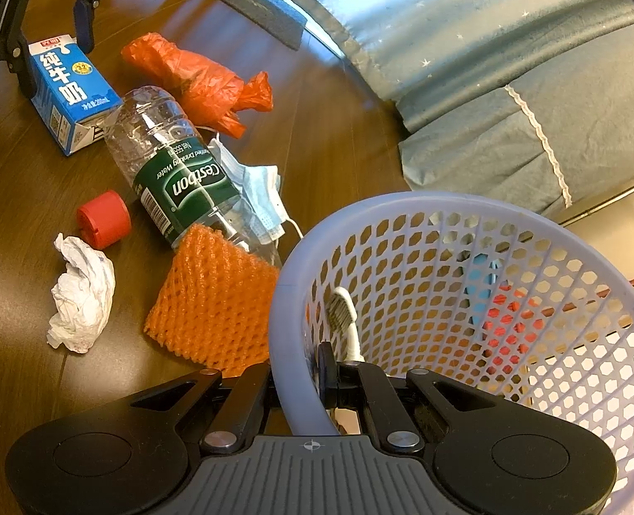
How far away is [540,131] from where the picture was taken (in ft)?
1.72

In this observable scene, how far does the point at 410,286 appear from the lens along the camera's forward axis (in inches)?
8.10

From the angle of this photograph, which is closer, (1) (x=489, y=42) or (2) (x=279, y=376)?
(2) (x=279, y=376)

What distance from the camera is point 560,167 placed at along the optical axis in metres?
0.53

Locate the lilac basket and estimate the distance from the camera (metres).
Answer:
(520, 253), 0.182 metres

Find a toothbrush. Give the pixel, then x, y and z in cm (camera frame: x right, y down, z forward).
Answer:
(346, 315), at (1.4, 2.7, 14.3)

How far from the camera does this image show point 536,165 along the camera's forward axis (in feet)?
1.82

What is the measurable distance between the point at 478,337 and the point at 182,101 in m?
0.32

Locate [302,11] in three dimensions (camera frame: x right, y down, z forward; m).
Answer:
(-0.040, -0.712, 0.689)

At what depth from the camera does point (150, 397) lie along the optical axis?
0.06m

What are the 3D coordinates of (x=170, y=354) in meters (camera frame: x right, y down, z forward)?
(-0.093, 0.060, 0.175)

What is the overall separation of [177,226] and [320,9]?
827 mm

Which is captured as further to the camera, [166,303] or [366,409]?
[166,303]

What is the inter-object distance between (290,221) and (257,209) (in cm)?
8.7

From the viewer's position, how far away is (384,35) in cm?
63.9

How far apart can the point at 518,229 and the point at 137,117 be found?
264mm

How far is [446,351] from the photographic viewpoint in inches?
8.95

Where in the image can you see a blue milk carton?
(68, 95)

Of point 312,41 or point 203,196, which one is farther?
point 312,41

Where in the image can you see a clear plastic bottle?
(166, 162)

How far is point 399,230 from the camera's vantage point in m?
0.18

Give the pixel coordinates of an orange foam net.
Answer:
(216,307)

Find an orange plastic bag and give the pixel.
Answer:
[196, 83]
